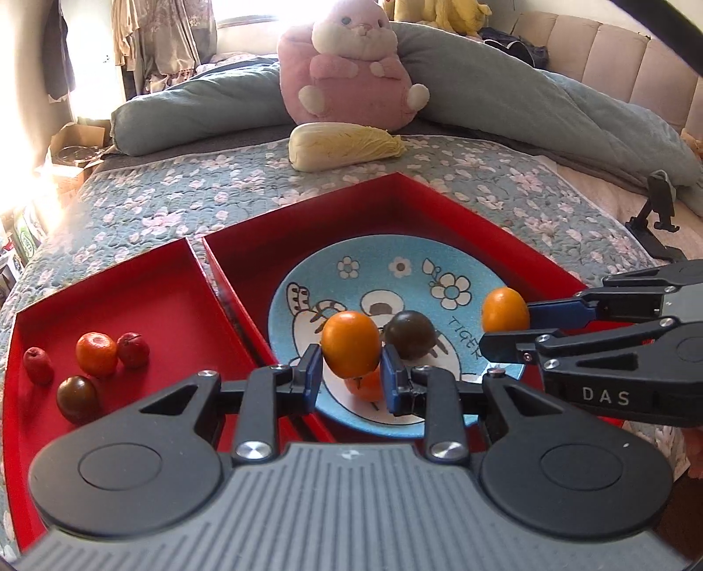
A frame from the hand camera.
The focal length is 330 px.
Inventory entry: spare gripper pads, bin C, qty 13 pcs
**From where this photo was taken, how far away is the plate at column 457, row 281 (cm)?**
30.3 cm

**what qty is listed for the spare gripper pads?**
13 pcs

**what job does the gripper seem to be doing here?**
moving small fruits or tomatoes

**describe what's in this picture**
A black gripper holds a small orange fruit over a blue cartoon plate in a red box, with more small fruits in the red tray to the left, a second gripper at the right, and a floral-covered bed with plush toys behind.

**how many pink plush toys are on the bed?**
one

